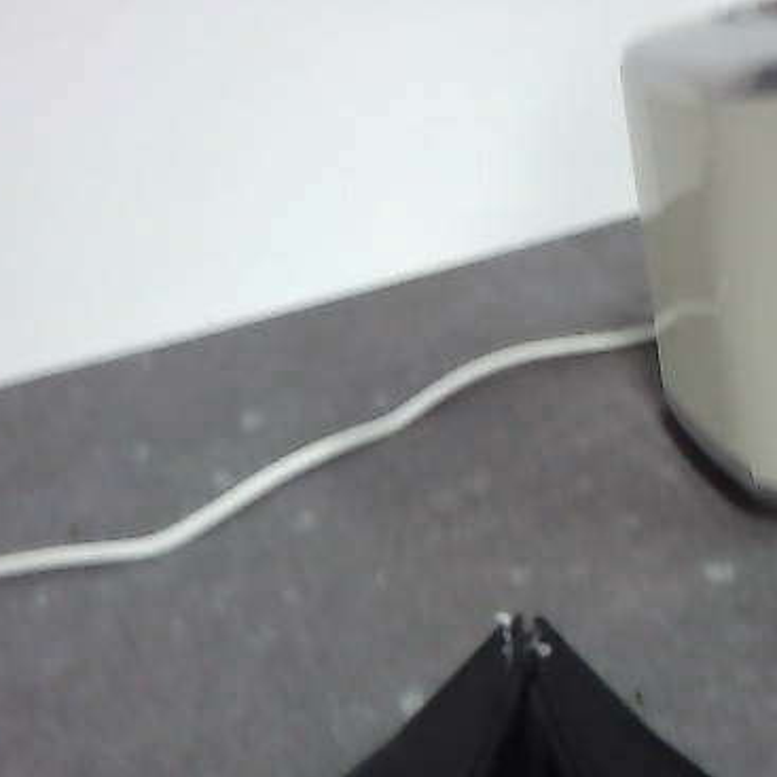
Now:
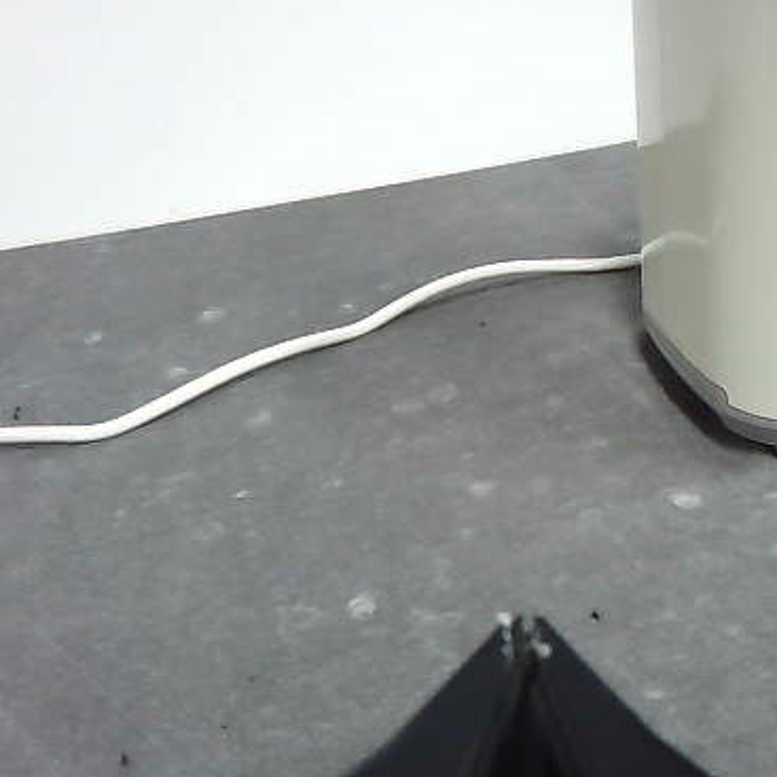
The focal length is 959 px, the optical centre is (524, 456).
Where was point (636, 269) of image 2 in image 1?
[652, 346]
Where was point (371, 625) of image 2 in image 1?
hidden
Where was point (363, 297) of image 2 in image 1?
[394, 390]
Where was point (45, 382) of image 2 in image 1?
[99, 499]
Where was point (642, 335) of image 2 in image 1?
[664, 411]
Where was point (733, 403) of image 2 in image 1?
[757, 471]
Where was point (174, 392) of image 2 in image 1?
[221, 498]
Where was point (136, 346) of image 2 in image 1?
[182, 457]
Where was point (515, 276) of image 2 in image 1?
[539, 361]
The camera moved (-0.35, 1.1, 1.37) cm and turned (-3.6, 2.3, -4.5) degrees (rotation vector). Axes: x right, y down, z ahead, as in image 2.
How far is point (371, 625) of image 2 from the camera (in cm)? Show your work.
In image 1: hidden, so can't triangulate
Depth by eye ≈ 32.1 cm
